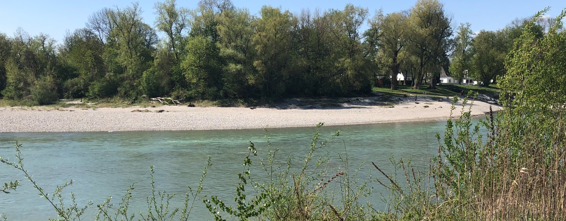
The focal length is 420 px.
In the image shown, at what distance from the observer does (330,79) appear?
41.6m

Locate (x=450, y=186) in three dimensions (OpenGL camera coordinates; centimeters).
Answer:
(222, -100, -563)

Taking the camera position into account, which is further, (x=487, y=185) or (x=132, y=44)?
(x=132, y=44)

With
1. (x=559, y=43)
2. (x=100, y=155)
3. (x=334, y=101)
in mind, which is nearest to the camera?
(x=559, y=43)

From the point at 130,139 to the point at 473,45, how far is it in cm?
5407

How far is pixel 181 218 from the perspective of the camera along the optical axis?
5.08 metres

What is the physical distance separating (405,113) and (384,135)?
38.9 ft

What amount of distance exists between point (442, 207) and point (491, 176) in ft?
2.19

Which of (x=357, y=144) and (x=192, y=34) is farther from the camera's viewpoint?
(x=192, y=34)

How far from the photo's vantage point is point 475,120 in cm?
2860

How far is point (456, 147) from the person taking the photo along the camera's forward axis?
5.87m

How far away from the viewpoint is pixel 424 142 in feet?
61.8

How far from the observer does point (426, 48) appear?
49822 mm

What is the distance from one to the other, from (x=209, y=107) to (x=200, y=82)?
308 cm

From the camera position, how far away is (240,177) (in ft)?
14.0

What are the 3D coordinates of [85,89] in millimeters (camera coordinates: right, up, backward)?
(-19610, 2058, -42211)

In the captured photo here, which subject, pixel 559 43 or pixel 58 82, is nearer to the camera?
pixel 559 43

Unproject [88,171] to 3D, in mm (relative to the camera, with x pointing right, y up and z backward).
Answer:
(-6039, -1902, -13232)

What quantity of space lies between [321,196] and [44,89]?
38.7 m

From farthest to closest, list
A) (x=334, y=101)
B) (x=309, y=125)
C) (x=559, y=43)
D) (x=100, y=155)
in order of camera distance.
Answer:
(x=334, y=101) → (x=309, y=125) → (x=100, y=155) → (x=559, y=43)

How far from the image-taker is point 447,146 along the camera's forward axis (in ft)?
19.5

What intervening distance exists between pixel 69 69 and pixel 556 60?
4646 centimetres

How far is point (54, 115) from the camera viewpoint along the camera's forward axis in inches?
1168
